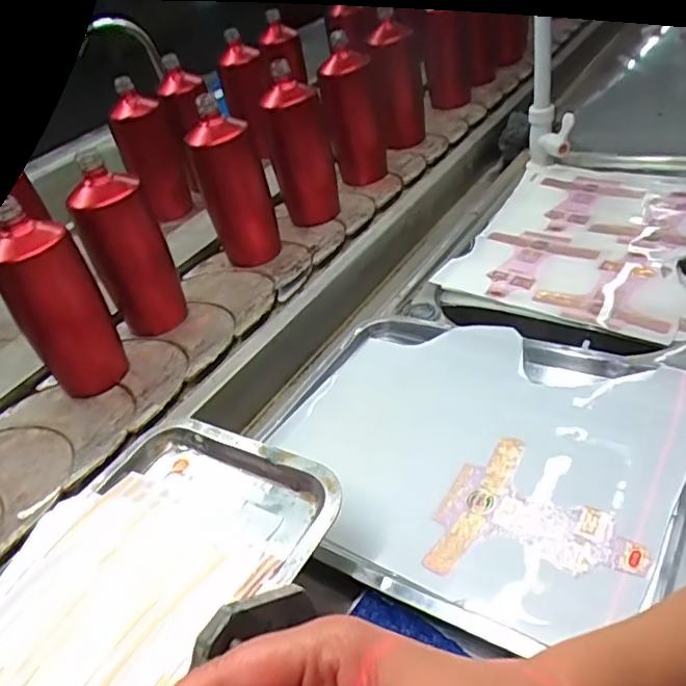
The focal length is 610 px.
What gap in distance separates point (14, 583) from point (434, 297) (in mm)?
491

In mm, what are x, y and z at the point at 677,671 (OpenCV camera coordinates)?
(120, 118, 220)

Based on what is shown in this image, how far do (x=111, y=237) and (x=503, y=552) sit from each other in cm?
51.3

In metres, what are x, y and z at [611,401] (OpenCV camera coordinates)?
(0.227, 0.050, 0.516)

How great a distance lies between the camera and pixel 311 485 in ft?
1.437

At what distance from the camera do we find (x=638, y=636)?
23.5cm

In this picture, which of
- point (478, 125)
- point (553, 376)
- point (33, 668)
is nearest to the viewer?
point (33, 668)

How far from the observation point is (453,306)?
2.336ft

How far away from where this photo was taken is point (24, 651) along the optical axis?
0.390 meters

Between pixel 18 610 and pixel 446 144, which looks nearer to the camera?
pixel 18 610

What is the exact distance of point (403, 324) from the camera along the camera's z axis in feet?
2.137

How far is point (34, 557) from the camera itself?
17.32 inches

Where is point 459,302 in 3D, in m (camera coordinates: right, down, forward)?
(0.136, -0.046, 0.710)

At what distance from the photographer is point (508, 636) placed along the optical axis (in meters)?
0.368

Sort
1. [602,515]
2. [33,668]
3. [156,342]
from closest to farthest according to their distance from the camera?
[33,668] < [602,515] < [156,342]

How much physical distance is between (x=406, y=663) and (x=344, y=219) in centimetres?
75.0

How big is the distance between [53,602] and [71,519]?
6.7cm

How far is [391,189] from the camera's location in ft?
3.033

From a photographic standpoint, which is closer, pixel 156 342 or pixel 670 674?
pixel 670 674

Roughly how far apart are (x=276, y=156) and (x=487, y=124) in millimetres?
476

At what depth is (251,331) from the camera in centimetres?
70.7

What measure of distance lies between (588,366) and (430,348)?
0.501 feet

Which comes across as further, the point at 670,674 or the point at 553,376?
the point at 553,376
